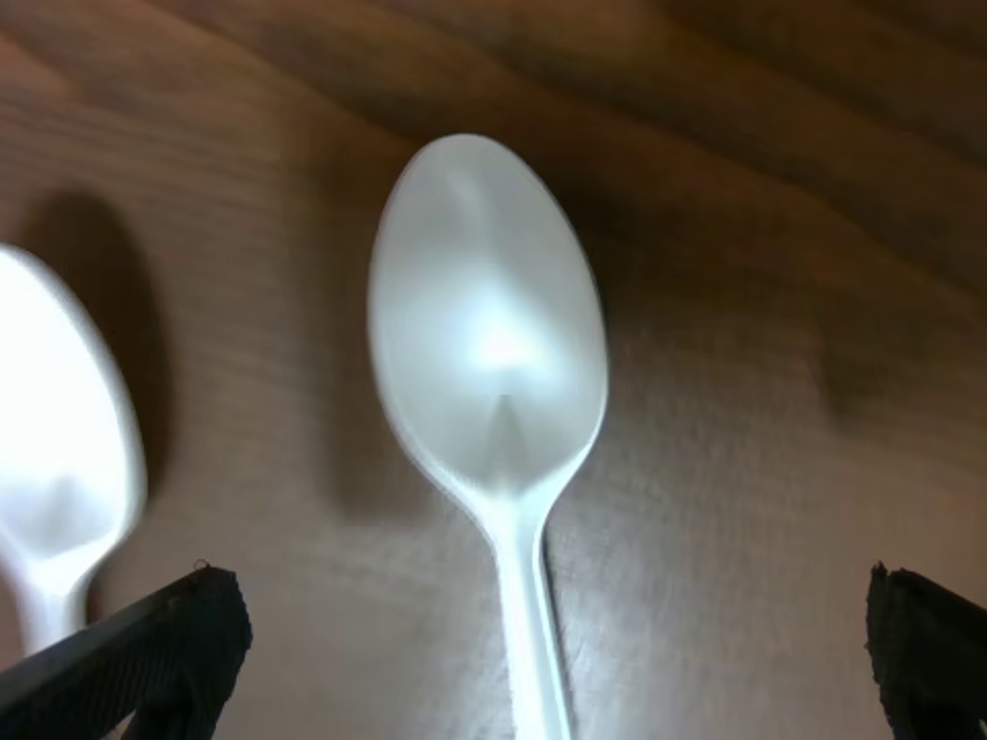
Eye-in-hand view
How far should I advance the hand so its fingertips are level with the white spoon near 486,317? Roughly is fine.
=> about 1 inch
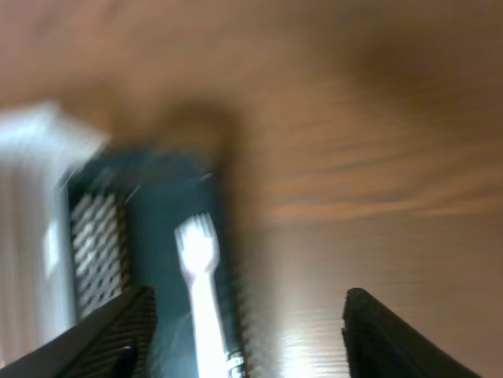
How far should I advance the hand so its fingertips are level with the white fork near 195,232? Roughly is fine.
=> about 8 inches
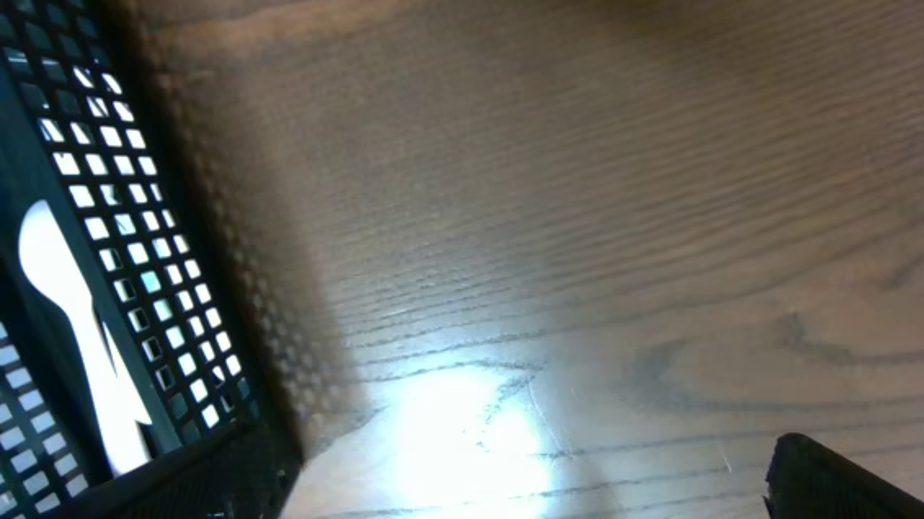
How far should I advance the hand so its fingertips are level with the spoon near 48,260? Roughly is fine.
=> about 6 inches
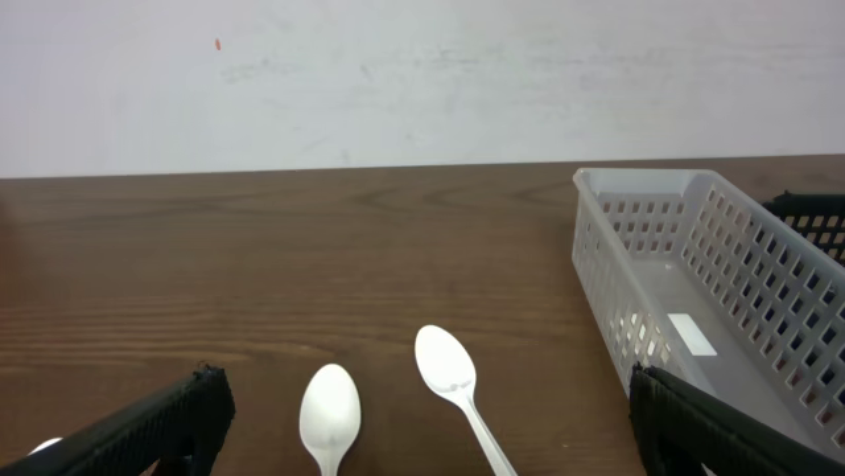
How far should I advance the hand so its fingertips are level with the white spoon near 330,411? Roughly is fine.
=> about 5 inches
